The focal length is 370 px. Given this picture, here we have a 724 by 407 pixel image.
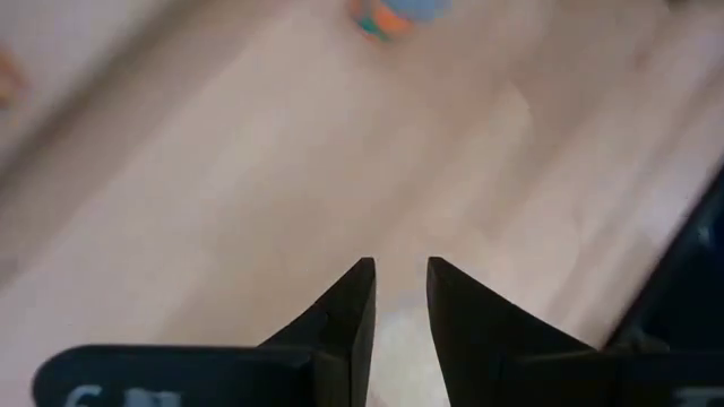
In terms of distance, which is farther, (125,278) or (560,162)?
(560,162)

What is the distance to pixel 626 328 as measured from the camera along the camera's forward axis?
16.06 inches

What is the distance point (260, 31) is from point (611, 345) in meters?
0.473

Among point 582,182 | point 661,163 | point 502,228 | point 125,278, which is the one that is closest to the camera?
point 125,278

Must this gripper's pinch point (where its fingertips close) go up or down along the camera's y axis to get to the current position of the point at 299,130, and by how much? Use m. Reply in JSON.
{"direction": "up", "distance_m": 0.081}

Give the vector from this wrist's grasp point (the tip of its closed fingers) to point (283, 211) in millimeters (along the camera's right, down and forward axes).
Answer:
(-76, -16, 185)

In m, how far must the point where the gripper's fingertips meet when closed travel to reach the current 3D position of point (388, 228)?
0.213

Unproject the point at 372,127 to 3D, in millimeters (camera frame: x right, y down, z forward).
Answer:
(6, -69, 313)

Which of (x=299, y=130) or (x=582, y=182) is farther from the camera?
(x=582, y=182)

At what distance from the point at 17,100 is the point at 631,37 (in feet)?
1.755

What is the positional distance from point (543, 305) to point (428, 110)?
0.234 m

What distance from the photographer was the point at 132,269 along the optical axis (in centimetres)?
26.4

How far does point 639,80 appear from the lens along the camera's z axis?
40.1 centimetres

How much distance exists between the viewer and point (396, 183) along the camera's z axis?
1.056ft

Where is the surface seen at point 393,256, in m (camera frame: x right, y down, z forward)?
(0.025, 0.043, 0.325)

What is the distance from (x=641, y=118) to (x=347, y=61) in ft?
1.114

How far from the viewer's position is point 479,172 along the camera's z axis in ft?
1.136

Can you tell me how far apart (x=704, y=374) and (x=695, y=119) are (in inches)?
21.53

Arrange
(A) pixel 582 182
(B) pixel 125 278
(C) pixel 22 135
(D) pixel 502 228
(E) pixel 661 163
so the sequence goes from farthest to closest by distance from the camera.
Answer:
(E) pixel 661 163
(A) pixel 582 182
(D) pixel 502 228
(B) pixel 125 278
(C) pixel 22 135

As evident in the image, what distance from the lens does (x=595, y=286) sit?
398 mm

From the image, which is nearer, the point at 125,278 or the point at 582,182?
the point at 125,278

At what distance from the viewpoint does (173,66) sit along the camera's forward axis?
10.42 inches

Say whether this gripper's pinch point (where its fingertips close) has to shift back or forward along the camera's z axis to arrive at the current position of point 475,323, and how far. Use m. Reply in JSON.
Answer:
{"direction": "back", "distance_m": 0.041}

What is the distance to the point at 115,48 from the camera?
0.220 meters

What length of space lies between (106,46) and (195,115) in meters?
0.068

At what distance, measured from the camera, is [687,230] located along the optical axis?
17.14 inches

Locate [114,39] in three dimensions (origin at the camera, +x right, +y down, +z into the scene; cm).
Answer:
(-15.0, -10.1, 21.6)
